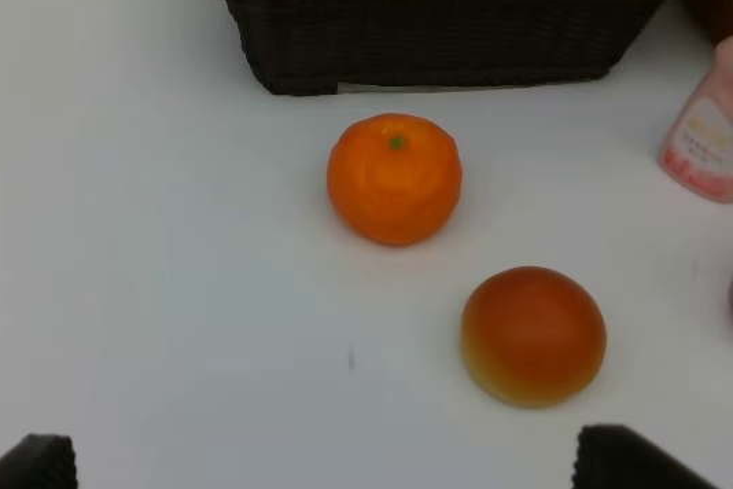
Sideways, where's the dark brown basket @ (383, 2) compared to the fingertips? A rough figure will do.
Should be 0.04 m right.

lateral delta fingertips to the pink bottle @ (697, 149)
A rough figure will do.
It comes to 0.21 m right.

how far do I still have to push forward to be even with the pink bottle @ (697, 149)
A rough figure will do.
0.32 m from the fingertips.

